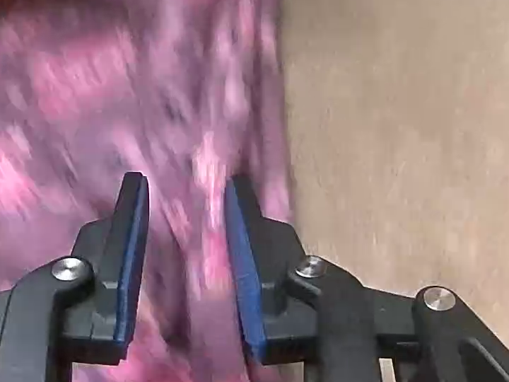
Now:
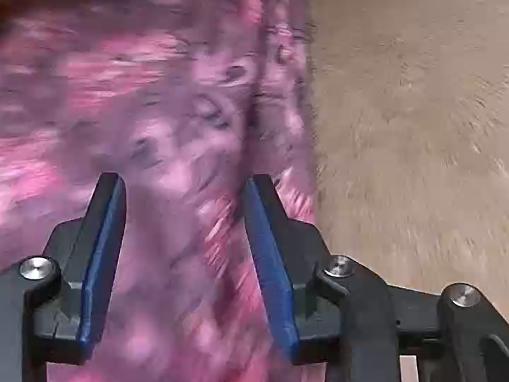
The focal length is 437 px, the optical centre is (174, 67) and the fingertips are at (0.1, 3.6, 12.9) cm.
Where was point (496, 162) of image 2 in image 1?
[483, 137]
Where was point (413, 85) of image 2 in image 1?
[390, 63]
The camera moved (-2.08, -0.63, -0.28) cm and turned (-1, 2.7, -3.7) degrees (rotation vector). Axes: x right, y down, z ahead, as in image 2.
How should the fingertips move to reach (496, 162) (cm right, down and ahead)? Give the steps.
Match in image 1: (483, 137)
Lens distortion: too large to triangulate
Depth by eye ≈ 11.3 cm
Right of the camera ≈ 10.7 cm
Down from the camera ≈ 3.1 cm
From the fingertips = (right, down, depth) − fingertips = (10.7, 3.1, 11.3) − (0.1, 3.6, 12.9) = (10.6, -0.5, -1.6) cm
Is that point where the fingertips would close? no
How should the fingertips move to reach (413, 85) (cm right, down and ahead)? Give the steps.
Match in image 1: (390, 63)
Lens distortion: too large to triangulate
Depth by eye ≈ 15.1 cm
Right of the camera ≈ 9.2 cm
Down from the camera ≈ 0.7 cm
From the fingertips = (right, down, depth) − fingertips = (9.2, 0.7, 15.1) − (0.1, 3.6, 12.9) = (9.1, -2.9, 2.2) cm
Is that point where the fingertips would close? no
